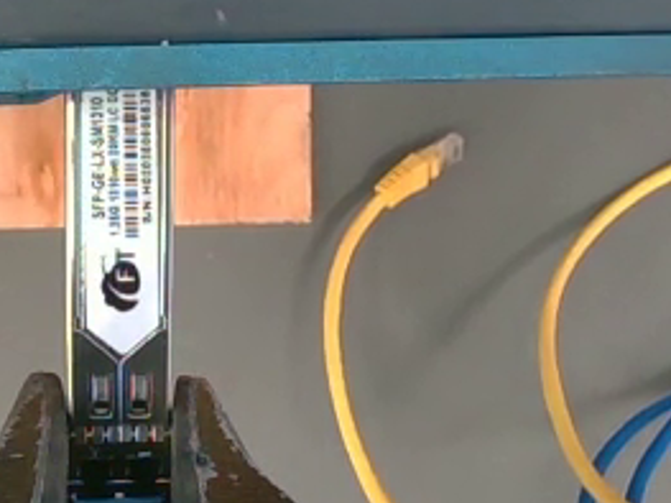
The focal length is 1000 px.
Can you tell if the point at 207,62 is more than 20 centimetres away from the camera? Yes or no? no
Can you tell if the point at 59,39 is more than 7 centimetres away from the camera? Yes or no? yes
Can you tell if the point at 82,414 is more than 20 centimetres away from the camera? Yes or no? no
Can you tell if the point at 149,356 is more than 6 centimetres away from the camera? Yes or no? yes
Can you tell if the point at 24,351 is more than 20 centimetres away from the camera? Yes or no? yes
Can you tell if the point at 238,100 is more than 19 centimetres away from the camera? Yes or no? yes
